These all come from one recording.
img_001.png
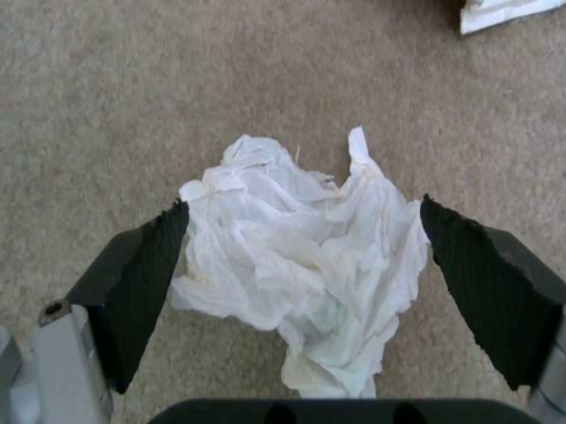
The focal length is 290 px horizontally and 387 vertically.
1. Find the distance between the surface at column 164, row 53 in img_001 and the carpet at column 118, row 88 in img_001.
1.3 inches
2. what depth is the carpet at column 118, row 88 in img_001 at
6.9 inches
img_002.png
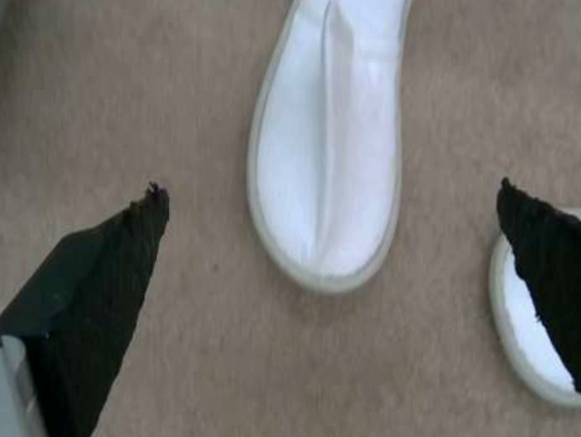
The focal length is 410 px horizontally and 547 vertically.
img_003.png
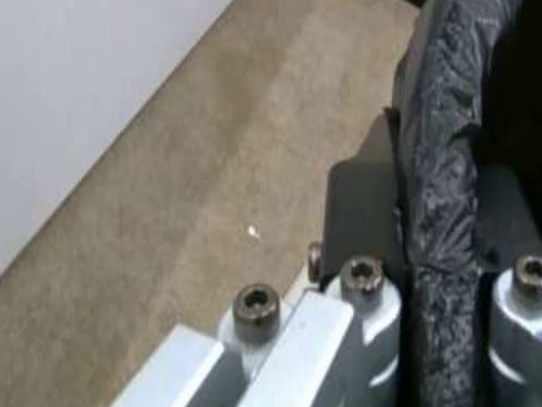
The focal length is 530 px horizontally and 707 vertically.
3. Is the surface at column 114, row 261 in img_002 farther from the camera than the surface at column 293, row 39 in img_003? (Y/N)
N
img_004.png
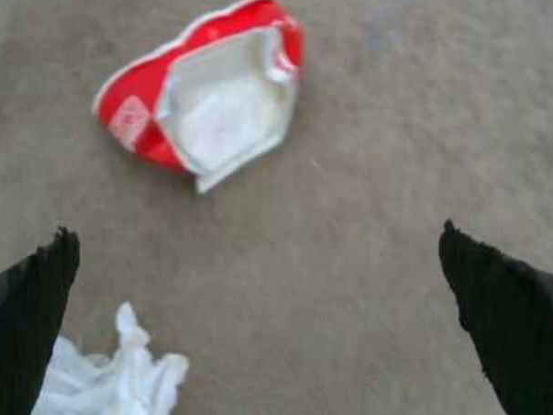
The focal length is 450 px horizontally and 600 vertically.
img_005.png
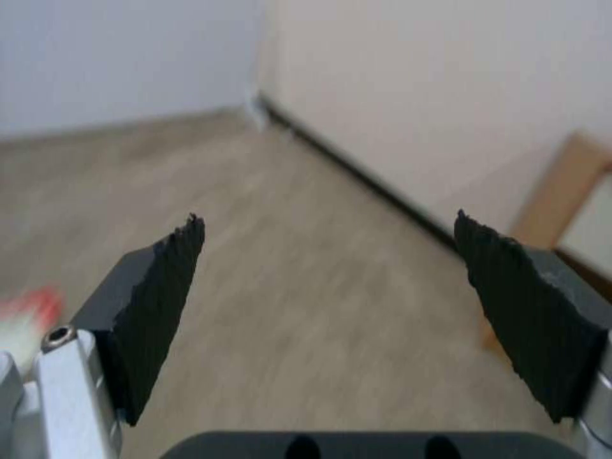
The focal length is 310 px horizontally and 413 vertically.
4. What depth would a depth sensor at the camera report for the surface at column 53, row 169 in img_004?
12.7 inches
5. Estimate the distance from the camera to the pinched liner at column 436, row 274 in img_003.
3.5 inches
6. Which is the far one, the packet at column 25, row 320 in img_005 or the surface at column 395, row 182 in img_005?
The surface at column 395, row 182 in img_005
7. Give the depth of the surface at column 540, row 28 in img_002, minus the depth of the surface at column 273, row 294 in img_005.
-13.3 inches
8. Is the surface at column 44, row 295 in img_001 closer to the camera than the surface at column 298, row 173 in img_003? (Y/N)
Y
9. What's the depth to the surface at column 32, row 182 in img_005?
26.9 inches
